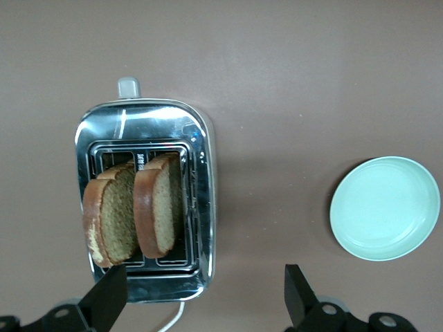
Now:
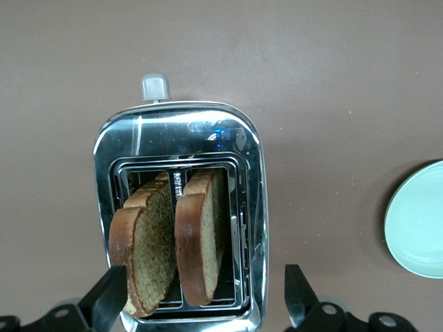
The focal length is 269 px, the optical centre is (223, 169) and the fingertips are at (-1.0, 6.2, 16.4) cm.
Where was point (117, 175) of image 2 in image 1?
[93, 155]
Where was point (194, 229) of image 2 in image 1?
[149, 194]
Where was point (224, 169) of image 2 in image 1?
[178, 152]
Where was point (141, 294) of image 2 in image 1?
[107, 246]
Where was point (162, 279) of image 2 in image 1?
[128, 241]
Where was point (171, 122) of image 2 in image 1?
[136, 114]
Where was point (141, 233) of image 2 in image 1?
[109, 198]
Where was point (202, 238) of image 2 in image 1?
[155, 202]
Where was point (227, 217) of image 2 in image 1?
[181, 191]
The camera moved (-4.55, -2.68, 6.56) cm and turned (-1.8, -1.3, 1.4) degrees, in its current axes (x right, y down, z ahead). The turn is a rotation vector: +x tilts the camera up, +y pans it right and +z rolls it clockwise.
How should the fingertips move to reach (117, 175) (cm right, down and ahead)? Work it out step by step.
Match in image 1: (93, 155)
Lens distortion: small
Without the rotation = (93, 155) rotated by (1.8, 1.3, -1.4) degrees = (100, 150)
Shift in y = 150 - 175 = -25 px
Pixels from centre = 150 - 169 = -19 px
Depth = (focal length * move down - pixels from centre * move ahead) / shift = (269 * (-2.68) - (-19) * 6.56) / (-25) = (-720.92 - (-124.64)) / (-25) = -596.28 / (-25) = 23.9 cm
Right of the camera = (x - centre x) * depth / focal length = (117 - 223) * 23.9 / 269 = -9.4 cm
Down from the camera = (y - centre y) * depth / focal length = (175 - 169) * 23.9 / 269 = 0.5 cm
Offset = (right, down, depth) - fingertips = (-9.4, 0.5, 23.9) - (-1.0, 6.2, 16.4) = (-8.4, -5.7, 7.5) cm
Would closing now pinch that exact spot? no
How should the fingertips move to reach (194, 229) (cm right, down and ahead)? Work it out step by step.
Match in image 1: (149, 194)
Lens distortion: small
Without the rotation = (149, 194) rotated by (1.8, 1.3, -1.4) degrees = (156, 187)
Shift in y = 187 - 229 = -42 px
Pixels from centre = 187 - 169 = 18 px
Depth = (focal length * move down - pixels from centre * move ahead) / shift = (269 * (-2.68) - 18 * 6.56) / (-42) = (-720.92 - 118.08) / (-42) = -839 / (-42) = 20.0 cm
Right of the camera = (x - centre x) * depth / focal length = (194 - 223) * 20.0 / 269 = -2.2 cm
Down from the camera = (y - centre y) * depth / focal length = (229 - 169) * 20.0 / 269 = 4.5 cm
Offset = (right, down, depth) - fingertips = (-2.2, 4.5, 20.0) - (-1.0, 6.2, 16.4) = (-1.2, -1.7, 3.6) cm
Would closing now pinch that exact spot? no
